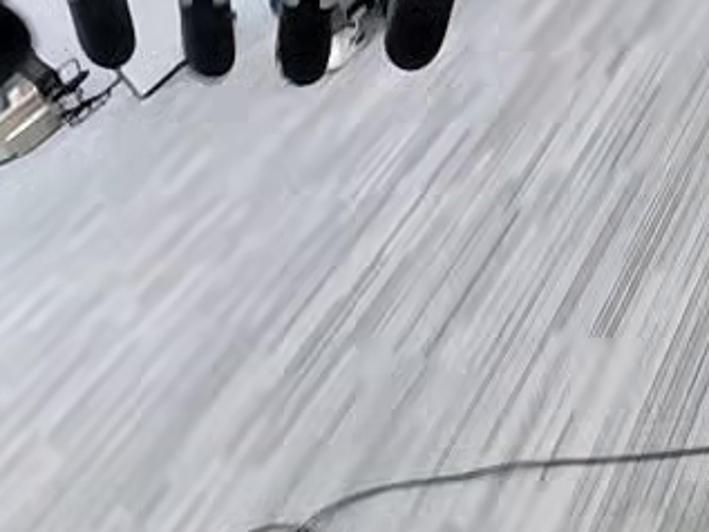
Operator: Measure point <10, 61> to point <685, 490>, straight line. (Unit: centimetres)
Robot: 24.3
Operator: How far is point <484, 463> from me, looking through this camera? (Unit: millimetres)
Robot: 291
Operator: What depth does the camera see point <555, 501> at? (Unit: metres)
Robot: 0.269
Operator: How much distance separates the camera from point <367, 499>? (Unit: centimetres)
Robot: 30.5
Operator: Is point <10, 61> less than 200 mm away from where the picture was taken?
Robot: Yes.
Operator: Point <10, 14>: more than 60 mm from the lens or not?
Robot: Yes.
